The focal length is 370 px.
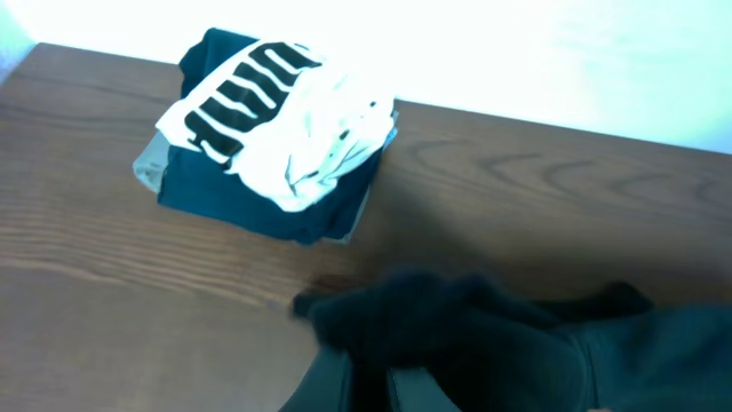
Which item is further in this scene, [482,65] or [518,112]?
[518,112]

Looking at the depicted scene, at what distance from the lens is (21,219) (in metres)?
0.444

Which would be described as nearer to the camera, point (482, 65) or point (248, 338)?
point (248, 338)

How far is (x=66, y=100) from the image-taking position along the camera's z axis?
1.768 feet

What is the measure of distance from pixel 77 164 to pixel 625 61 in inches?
29.31

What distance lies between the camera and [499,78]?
0.541 meters

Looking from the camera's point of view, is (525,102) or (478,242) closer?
(478,242)

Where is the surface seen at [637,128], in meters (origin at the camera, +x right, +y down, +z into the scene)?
(0.433, -0.125, 0.593)

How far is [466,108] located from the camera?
1.965ft

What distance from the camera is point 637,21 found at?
44.5 centimetres

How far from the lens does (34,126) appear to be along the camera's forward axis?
0.512m

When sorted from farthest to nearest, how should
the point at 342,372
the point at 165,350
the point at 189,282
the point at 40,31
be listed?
the point at 40,31 → the point at 189,282 → the point at 165,350 → the point at 342,372

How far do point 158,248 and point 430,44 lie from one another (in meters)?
0.438

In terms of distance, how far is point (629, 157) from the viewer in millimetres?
588

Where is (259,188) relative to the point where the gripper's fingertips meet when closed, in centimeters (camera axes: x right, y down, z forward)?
(-11.7, -5.3, 30.4)

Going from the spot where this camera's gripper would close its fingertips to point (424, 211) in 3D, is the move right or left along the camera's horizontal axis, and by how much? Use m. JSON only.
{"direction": "right", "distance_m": 0.076}

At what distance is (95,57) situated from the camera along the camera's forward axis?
1.917 feet

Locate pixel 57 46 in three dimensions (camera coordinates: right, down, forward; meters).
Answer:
(-0.499, -0.257, 0.590)

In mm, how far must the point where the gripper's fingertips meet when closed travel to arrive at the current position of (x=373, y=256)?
370

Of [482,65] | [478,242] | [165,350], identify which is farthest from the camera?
[482,65]

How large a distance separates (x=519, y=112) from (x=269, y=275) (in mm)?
454

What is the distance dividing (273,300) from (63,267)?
0.801ft

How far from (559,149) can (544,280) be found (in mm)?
229

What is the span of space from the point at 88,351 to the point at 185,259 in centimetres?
12.9

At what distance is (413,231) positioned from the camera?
48.6cm

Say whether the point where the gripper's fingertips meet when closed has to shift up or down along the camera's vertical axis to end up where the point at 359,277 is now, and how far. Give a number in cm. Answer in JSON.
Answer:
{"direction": "down", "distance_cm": 5.2}

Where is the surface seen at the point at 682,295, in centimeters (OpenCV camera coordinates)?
(40.7, 11.6, 47.7)
